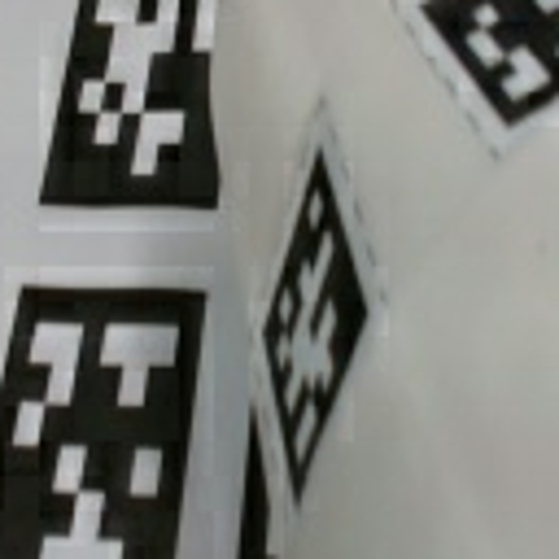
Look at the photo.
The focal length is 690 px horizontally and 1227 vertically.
<question>Guess how far the spot at (395, 338) is from the lens.</question>
<answer>0.077 meters</answer>
<question>depth from camera for the spot at (386, 438)</question>
<answer>0.075 meters</answer>
<question>Where along the depth axis is the marker board seen at (58, 207), counting from the camera?</question>
<answer>0.182 meters</answer>
